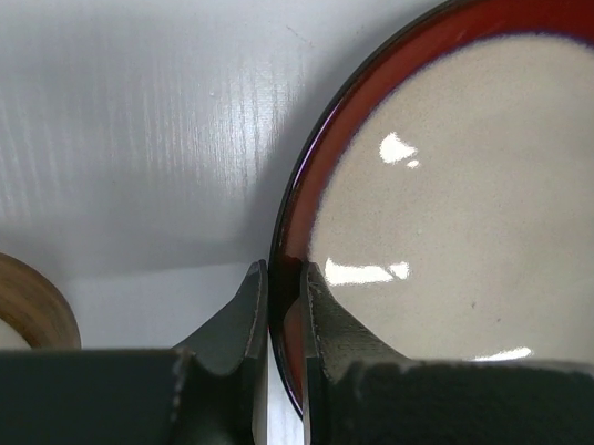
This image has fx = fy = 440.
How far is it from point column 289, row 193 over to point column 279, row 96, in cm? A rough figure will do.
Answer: 3
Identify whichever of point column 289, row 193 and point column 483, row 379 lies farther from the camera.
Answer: point column 289, row 193
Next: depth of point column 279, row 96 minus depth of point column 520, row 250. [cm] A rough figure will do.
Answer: -3
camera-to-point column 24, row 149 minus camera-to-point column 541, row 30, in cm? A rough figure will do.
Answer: -2
